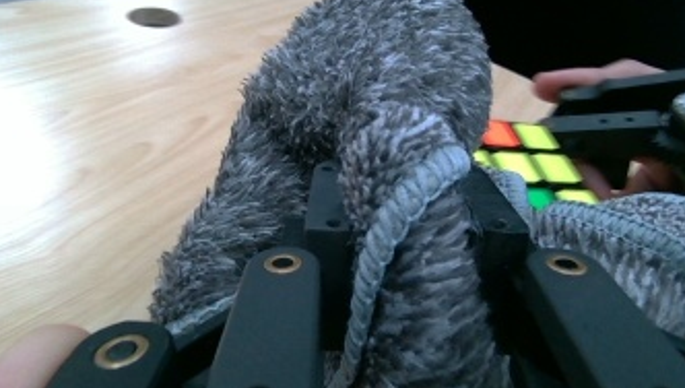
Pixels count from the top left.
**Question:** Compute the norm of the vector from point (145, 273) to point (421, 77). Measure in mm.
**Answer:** approx 187 millimetres

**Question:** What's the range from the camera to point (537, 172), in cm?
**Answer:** It's roughly 16.4 centimetres from the lens.

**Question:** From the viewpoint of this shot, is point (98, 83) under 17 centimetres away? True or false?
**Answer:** false

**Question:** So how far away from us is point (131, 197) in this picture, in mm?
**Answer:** Approximately 261 millimetres.

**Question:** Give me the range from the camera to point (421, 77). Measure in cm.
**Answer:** Approximately 9.2 centimetres.

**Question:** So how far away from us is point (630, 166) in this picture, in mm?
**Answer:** Roughly 213 millimetres.

